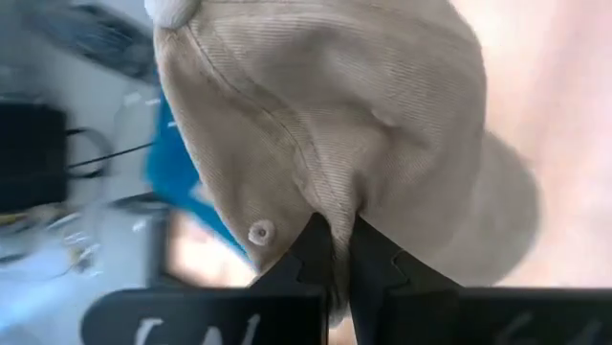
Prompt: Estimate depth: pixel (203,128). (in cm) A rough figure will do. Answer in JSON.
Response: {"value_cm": 11}

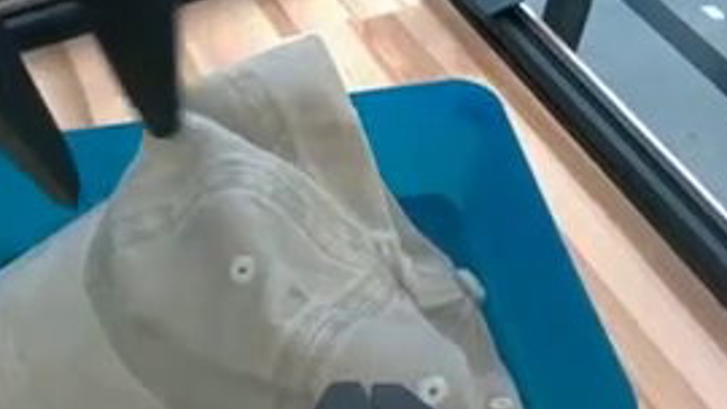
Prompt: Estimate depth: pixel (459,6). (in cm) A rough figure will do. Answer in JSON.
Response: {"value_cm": 55}

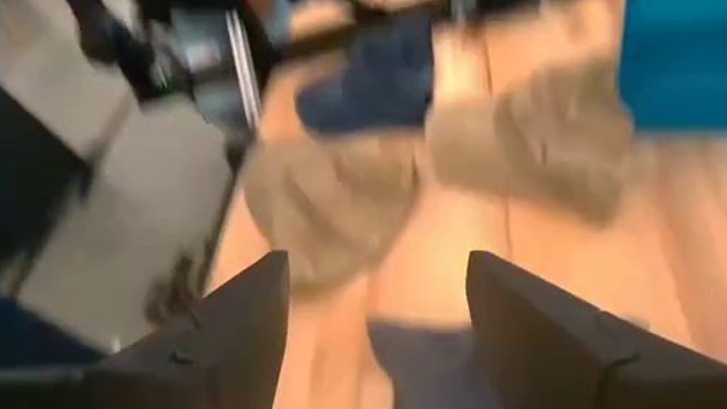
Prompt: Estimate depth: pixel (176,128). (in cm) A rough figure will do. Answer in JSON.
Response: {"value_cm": 232}

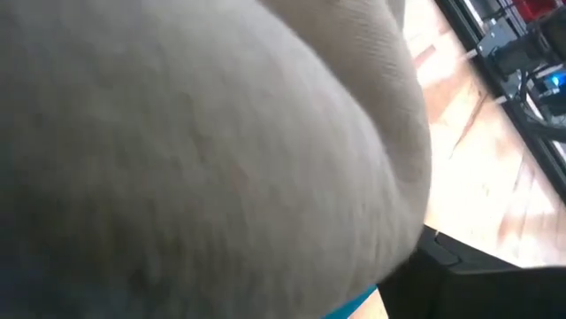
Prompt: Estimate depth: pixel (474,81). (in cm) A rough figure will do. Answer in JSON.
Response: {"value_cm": 54}

